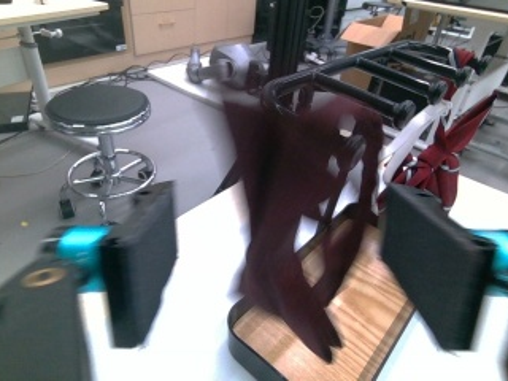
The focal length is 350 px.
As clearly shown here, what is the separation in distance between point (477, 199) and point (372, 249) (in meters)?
0.231

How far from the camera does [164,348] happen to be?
246 mm

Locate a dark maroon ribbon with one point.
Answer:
[291,231]

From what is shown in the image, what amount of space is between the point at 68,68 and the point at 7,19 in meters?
1.310

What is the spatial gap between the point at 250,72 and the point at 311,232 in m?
2.004

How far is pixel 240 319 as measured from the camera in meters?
0.258

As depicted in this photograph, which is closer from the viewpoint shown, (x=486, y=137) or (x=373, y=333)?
(x=373, y=333)

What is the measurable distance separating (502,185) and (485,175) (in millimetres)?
89

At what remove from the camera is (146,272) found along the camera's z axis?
0.286 feet

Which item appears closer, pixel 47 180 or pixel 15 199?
pixel 15 199

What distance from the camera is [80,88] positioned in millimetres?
1157

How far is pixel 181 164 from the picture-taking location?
5.313 feet

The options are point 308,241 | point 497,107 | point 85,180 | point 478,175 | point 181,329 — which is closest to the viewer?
point 181,329

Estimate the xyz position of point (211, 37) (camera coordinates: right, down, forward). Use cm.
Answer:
(-35.8, -130.0, 290.9)

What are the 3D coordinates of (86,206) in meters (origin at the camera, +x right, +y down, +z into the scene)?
(-0.635, 0.063, 1.287)

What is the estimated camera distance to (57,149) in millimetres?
1604

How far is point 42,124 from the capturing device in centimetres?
173.7

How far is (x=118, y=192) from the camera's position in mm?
1298
